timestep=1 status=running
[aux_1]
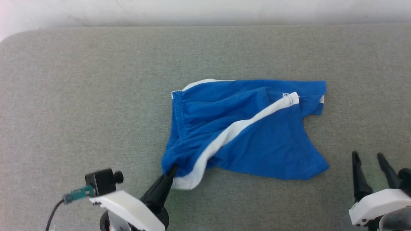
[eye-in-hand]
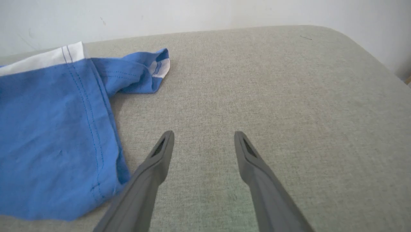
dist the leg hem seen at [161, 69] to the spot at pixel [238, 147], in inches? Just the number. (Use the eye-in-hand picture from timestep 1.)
6.2
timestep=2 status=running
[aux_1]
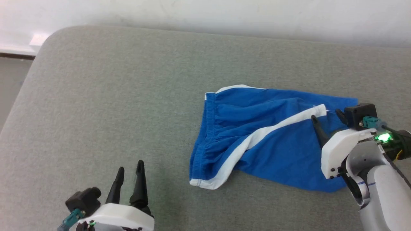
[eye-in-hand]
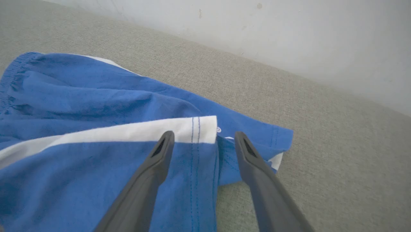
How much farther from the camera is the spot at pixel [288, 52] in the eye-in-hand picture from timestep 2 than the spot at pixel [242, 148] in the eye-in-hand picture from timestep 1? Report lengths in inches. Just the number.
10.2
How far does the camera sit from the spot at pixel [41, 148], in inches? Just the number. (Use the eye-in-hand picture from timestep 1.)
4.8
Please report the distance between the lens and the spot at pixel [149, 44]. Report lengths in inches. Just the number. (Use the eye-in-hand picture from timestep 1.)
11.1
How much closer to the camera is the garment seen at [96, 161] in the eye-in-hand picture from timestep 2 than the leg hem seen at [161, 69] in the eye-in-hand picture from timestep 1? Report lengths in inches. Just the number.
3.7
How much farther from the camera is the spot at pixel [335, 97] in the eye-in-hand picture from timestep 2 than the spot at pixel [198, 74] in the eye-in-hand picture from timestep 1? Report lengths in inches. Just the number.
1.6
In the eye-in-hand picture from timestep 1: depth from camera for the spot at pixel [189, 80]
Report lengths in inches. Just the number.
7.9
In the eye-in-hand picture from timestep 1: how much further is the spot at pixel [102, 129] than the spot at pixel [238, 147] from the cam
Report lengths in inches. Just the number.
1.8
